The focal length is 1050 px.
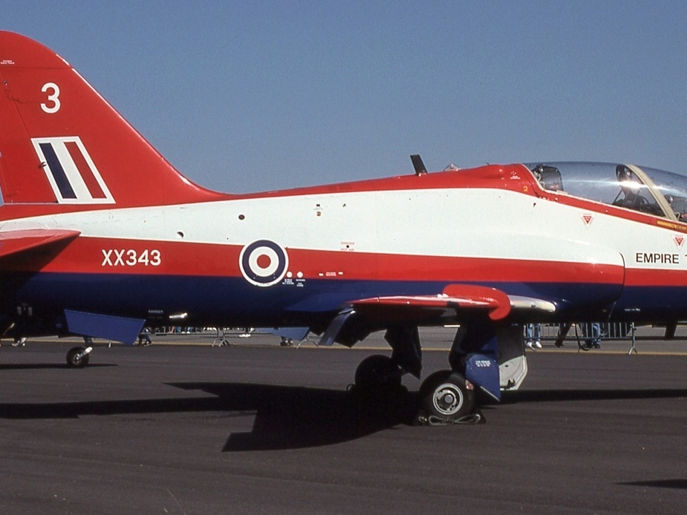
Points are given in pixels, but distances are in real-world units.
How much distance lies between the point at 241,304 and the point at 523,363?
3.79 metres

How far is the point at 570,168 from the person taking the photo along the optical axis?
13.6m

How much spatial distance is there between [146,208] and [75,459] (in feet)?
13.0

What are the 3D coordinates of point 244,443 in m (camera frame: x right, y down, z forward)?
(-1.08, 2.05, 11.68)

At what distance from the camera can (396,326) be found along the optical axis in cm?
1308

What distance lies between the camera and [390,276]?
43.1ft

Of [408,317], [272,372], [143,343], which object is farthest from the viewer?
[143,343]

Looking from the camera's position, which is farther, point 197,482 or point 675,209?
point 675,209

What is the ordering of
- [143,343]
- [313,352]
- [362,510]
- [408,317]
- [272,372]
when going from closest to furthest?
[362,510], [408,317], [272,372], [313,352], [143,343]

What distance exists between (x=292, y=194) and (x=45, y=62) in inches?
143

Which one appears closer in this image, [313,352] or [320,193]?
[320,193]

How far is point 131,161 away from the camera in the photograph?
13.9m

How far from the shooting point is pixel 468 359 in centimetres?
1266

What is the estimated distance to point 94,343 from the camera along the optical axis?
37.3m

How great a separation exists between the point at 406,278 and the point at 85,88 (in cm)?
491

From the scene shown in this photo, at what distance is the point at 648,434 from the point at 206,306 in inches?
221

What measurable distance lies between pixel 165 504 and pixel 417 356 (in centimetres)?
669

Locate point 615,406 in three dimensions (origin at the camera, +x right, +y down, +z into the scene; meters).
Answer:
(3.74, 2.06, 14.20)

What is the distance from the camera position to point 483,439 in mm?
11396

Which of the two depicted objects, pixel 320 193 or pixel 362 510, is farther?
pixel 320 193

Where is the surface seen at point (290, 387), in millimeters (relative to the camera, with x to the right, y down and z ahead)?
(-889, 2218, 17942)

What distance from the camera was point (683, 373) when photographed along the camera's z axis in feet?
63.0

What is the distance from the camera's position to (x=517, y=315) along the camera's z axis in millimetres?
12507
